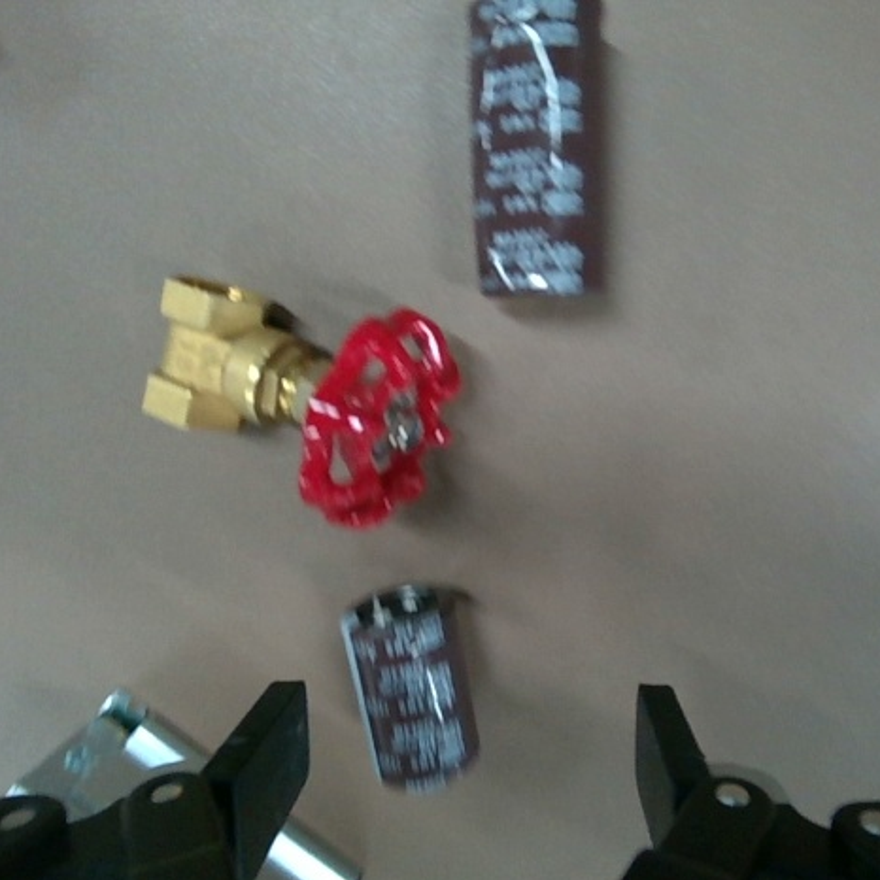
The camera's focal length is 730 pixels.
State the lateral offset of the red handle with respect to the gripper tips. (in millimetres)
Left 19mm.
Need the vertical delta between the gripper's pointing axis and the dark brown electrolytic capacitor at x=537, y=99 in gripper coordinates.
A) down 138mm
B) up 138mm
B) up 138mm
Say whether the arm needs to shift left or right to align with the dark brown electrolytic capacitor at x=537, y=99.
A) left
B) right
B) right
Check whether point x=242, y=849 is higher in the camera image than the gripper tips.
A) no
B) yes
A) no
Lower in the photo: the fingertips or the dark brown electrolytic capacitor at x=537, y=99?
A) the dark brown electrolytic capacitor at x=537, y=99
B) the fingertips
B) the fingertips
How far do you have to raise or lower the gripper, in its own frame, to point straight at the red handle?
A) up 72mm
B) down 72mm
A) up 72mm
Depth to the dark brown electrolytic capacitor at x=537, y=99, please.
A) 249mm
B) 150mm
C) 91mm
B) 150mm
